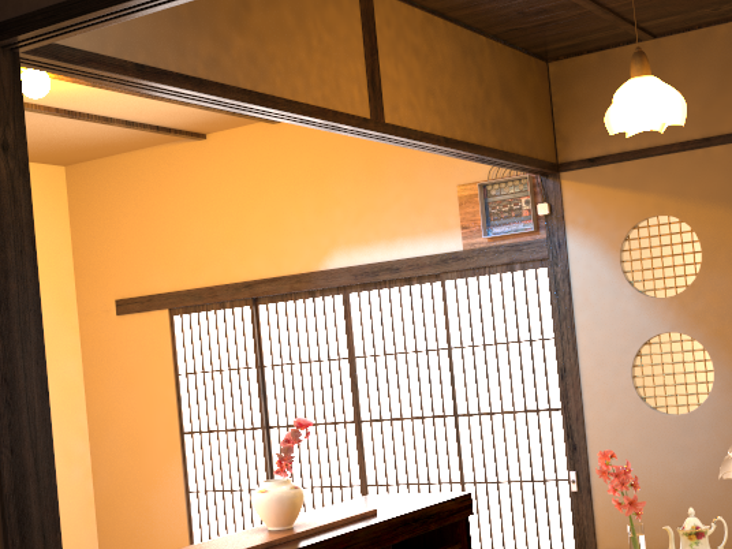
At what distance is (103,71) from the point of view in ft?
11.4

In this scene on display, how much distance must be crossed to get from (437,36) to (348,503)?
6.82 ft

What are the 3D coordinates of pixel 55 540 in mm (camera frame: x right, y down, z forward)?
(-803, 687, 3098)

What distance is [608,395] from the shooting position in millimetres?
6301

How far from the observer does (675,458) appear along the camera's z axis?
6117 millimetres

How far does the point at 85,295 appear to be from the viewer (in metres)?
8.19

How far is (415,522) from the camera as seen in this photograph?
4.51 m

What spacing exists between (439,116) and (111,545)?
424 centimetres

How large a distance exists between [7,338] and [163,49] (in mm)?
1129

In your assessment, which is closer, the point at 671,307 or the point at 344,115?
the point at 344,115

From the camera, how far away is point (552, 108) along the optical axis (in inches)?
255

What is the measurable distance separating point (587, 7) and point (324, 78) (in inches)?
62.1

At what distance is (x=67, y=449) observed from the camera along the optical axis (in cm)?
799

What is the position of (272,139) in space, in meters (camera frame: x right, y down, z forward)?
(-0.57, -0.82, 7.42)

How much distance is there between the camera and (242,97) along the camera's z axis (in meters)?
4.05

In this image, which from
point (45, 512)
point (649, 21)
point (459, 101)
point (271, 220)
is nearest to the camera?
point (45, 512)

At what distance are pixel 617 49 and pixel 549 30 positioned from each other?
23.1 inches

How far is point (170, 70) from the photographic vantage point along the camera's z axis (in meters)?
3.75

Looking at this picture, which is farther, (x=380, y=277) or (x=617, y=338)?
(x=380, y=277)

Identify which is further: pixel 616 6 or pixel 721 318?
pixel 721 318

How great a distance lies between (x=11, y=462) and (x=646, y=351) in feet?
17.6

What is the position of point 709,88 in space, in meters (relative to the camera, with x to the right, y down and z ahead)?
(1.70, -0.92, 6.06)

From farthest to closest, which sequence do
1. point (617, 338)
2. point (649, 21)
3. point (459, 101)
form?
point (617, 338), point (649, 21), point (459, 101)
